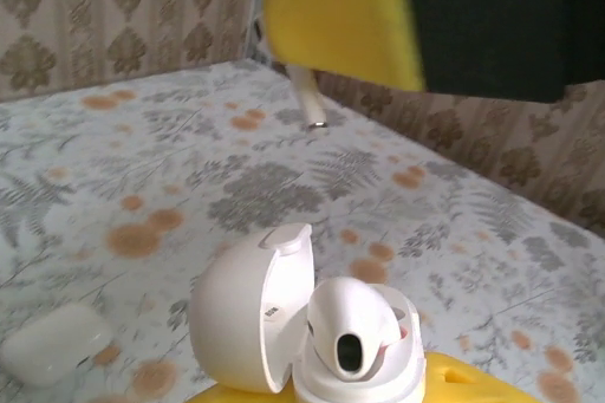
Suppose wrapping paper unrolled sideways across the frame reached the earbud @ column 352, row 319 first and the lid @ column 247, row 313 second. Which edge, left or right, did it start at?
right
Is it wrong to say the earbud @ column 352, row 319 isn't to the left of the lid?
no
